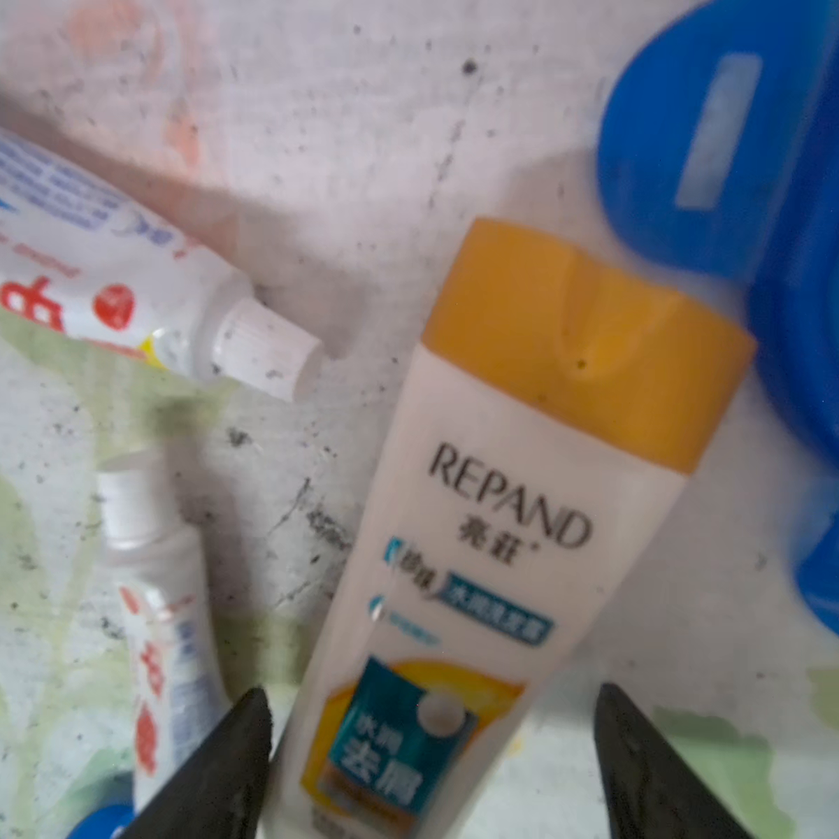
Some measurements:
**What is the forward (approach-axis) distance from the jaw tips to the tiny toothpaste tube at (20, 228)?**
13 mm

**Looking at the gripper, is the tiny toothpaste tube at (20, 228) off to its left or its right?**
left

